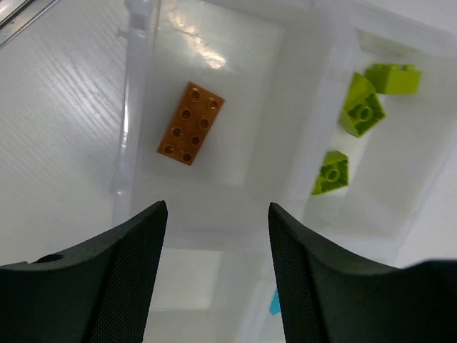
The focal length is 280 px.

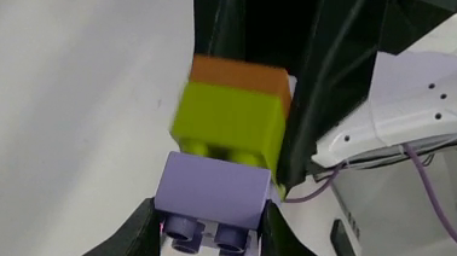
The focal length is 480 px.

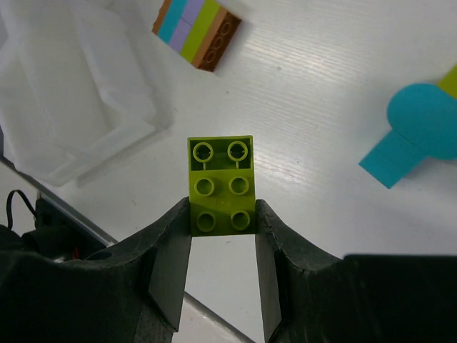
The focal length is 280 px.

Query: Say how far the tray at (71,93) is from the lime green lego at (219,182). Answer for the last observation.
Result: 355 millimeters.
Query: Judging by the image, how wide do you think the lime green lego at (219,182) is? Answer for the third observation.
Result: 31 millimeters.
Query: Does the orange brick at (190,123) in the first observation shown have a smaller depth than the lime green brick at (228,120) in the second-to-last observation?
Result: No.
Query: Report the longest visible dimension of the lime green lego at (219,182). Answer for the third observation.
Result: 46 millimeters.
